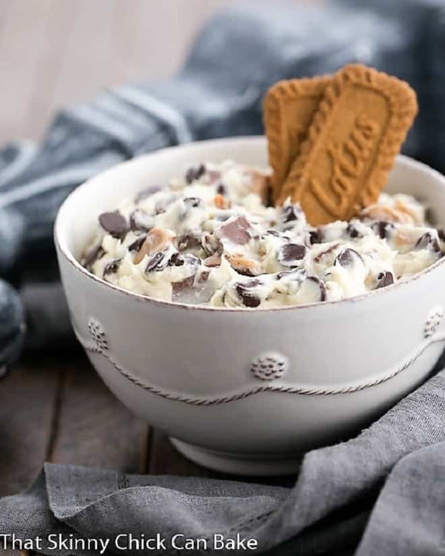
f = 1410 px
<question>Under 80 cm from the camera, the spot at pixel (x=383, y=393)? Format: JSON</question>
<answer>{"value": true}</answer>
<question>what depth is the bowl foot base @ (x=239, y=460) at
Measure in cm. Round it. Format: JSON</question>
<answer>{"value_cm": 53}</answer>
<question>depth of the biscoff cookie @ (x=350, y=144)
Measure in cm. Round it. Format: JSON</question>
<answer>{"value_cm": 56}</answer>
